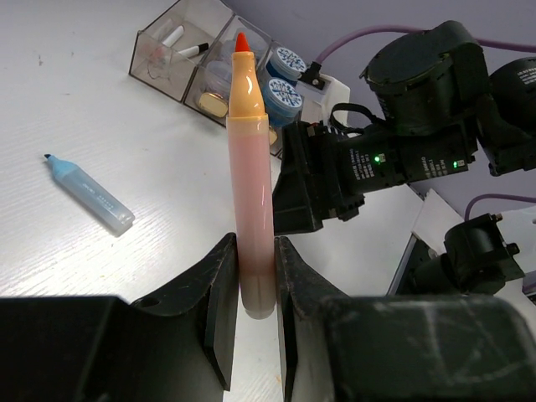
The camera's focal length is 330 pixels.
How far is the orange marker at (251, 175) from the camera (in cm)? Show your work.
Real size ≈ 1.4 cm
Opposite edges: (231, 177), (269, 174)
Size in pixels = √((269 - 231)² + (177 - 174)²) = 38 px
Depth = focal length × real size / size in pixels = 330 × 1.4 / 38 = 12.2 cm
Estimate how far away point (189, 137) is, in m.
0.434
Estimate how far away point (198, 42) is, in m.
0.573
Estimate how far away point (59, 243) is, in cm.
28.0
